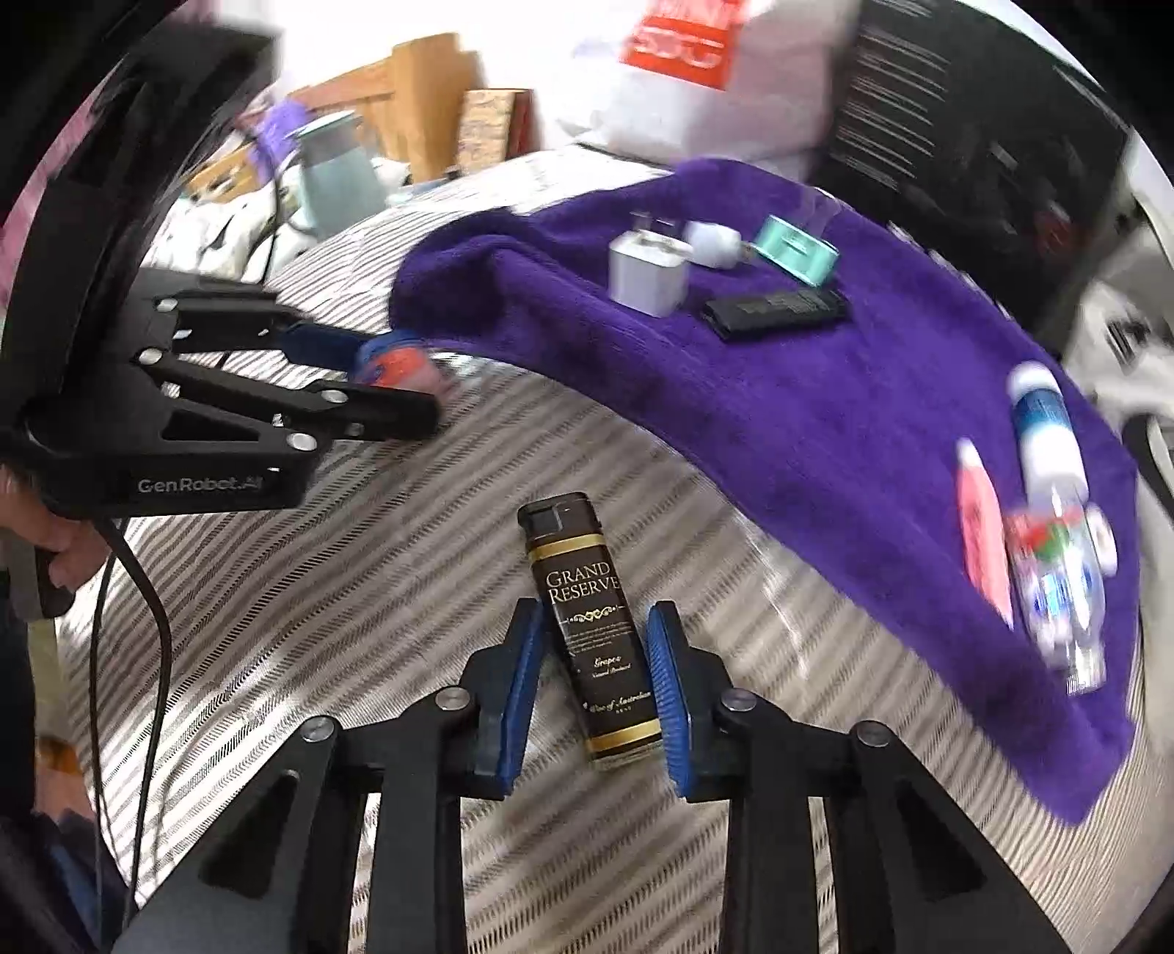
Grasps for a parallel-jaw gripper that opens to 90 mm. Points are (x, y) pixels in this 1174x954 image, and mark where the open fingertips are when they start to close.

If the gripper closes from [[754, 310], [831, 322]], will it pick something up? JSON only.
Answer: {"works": false, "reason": "too_narrow"}

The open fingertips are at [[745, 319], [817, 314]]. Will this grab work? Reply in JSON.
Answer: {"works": false, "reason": "too_narrow"}

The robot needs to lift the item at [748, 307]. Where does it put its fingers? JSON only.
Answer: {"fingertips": [[759, 289], [810, 346]]}

